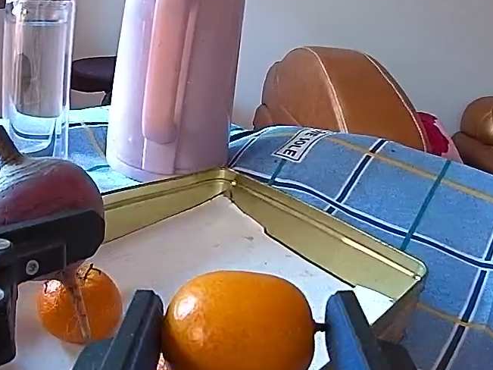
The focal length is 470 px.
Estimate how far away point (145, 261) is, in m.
0.325
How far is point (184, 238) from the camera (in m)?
0.356
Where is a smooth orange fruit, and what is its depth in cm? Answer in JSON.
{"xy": [237, 340], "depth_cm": 10.3}
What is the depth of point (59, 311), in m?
0.228
